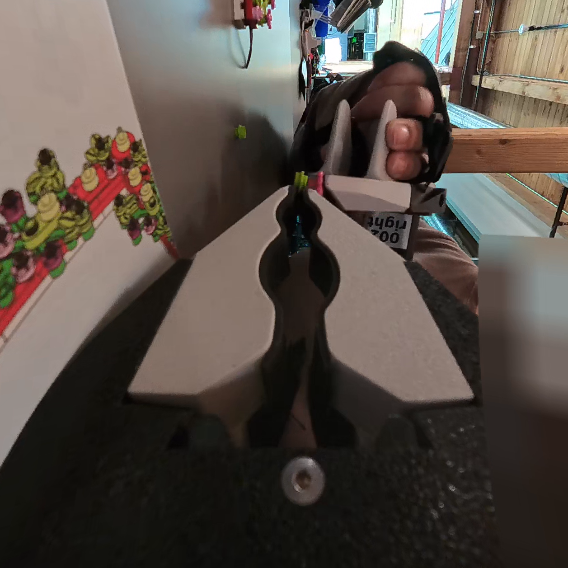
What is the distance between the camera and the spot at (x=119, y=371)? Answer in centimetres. Estimated at 7.3 centimetres.
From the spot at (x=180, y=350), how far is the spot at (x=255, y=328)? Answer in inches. About 0.6 inches apart.
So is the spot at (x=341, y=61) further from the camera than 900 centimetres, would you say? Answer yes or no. no
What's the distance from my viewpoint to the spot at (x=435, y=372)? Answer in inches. 2.8 inches.
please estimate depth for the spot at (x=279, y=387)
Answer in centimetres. Around 24.1 centimetres.
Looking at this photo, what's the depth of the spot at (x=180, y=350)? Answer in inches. It's 3.0 inches away.
